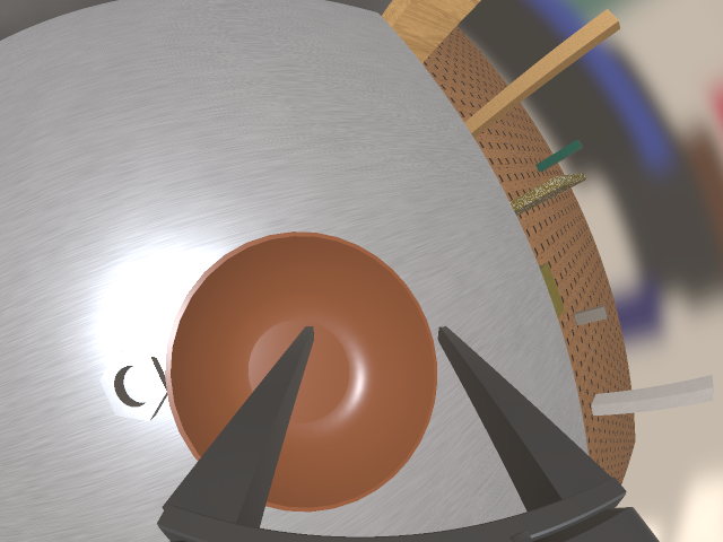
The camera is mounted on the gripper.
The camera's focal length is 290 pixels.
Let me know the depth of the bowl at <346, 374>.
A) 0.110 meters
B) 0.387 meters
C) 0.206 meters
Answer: C
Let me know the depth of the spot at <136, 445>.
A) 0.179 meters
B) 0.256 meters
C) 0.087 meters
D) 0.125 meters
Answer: D
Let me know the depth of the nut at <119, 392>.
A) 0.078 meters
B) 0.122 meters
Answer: B
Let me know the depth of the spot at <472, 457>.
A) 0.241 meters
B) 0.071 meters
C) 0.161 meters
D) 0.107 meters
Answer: A
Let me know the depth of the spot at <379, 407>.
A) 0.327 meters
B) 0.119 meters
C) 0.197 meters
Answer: C
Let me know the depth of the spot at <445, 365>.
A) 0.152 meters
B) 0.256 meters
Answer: B
